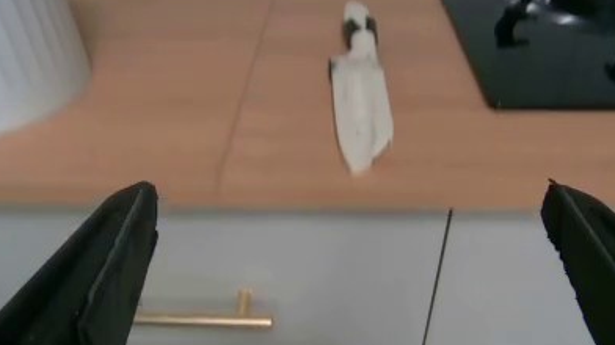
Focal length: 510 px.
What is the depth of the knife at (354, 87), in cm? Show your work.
Actual span ≈ 4.3 cm
Endpoints: (331, 91), (385, 82)
Span in pixels = √((385 − 331)² + (91 − 82)²) = 55 px
Distance from the camera = focal length × actual span / span in pixels = 510 × 4.3 / 55 = 39.9 cm
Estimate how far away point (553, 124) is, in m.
0.369
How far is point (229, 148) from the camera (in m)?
0.355
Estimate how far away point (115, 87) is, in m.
0.425
